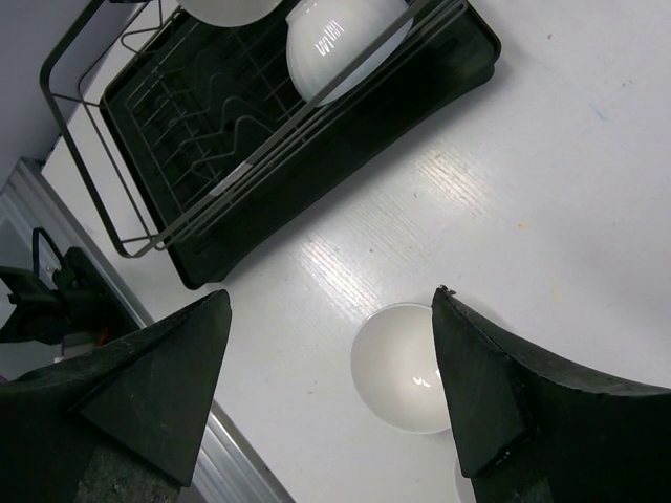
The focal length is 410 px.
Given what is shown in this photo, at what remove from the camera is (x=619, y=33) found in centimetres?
36.7

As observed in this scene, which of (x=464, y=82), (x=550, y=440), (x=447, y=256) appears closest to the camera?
(x=550, y=440)

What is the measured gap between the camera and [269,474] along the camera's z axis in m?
0.49

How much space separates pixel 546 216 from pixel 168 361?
0.38 m

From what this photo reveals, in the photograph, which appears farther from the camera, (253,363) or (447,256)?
(253,363)

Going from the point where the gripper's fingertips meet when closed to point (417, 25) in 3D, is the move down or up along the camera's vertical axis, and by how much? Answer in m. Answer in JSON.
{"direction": "up", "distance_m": 0.202}

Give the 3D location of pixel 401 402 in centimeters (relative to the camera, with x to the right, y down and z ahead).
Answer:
(5.8, 15.6, 41.9)

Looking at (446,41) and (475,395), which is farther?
(446,41)

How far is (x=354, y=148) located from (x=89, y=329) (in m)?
0.45

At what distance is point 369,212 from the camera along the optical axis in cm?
45.2

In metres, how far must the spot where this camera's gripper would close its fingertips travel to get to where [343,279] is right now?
0.31

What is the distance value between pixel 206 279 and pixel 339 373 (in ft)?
0.62

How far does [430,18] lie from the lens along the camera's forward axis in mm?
346

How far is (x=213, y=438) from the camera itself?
1.709ft

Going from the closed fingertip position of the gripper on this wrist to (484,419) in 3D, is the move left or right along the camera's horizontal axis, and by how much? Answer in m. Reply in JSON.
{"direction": "right", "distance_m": 0.037}

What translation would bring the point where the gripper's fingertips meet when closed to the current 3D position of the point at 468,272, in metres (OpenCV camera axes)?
(0.130, 0.005, 0.263)

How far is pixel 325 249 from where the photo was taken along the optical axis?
1.543 ft

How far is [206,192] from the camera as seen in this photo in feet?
1.54

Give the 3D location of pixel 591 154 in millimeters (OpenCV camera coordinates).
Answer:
(227, -87, 374)

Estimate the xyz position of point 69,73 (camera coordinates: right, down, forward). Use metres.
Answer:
(-0.419, -0.269, 0.625)

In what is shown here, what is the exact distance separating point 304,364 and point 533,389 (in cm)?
43.2

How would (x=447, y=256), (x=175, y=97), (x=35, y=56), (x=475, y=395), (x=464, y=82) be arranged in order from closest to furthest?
(x=475, y=395), (x=464, y=82), (x=447, y=256), (x=175, y=97), (x=35, y=56)

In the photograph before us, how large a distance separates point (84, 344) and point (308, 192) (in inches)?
16.04

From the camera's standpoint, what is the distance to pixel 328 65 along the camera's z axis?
32.1cm

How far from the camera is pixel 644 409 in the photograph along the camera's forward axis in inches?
1.73

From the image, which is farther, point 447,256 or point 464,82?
point 447,256

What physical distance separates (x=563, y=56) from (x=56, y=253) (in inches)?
28.07
